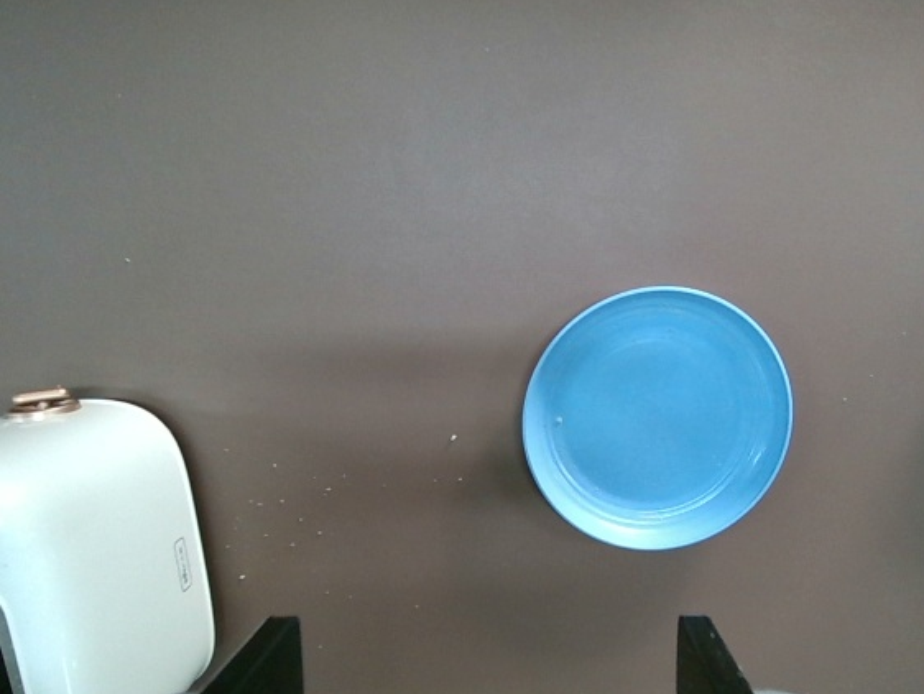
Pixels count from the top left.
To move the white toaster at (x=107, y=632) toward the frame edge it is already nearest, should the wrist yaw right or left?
right

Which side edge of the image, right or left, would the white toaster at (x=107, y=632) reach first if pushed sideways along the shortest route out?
left

